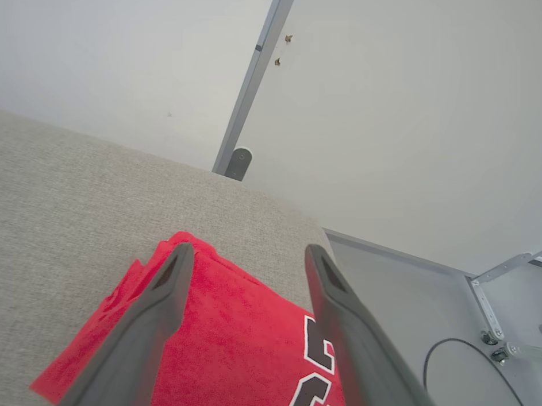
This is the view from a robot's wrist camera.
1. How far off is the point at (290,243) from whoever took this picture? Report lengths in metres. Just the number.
0.372
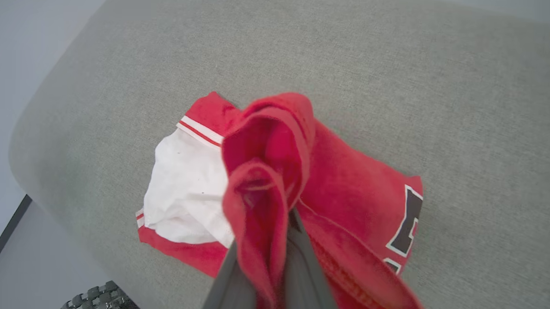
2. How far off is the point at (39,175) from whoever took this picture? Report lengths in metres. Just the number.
0.343
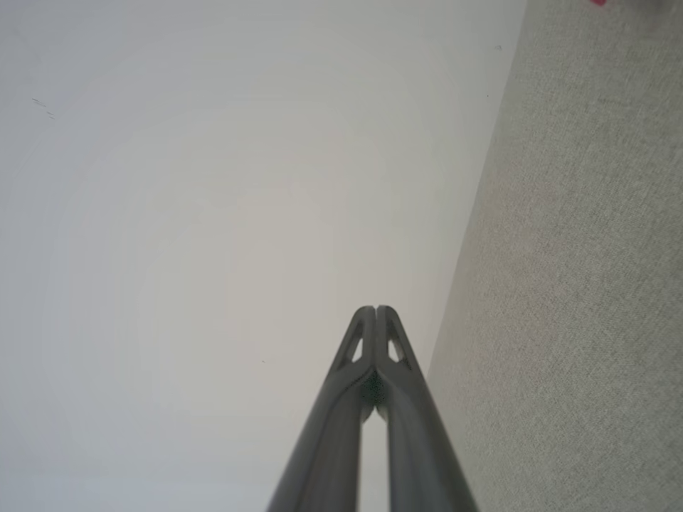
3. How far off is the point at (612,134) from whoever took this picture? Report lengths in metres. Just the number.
0.168
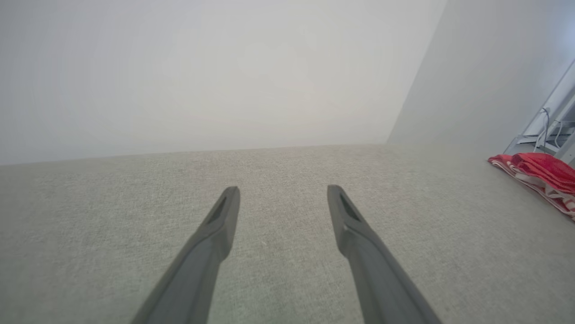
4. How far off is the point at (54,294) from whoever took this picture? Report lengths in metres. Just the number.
0.138
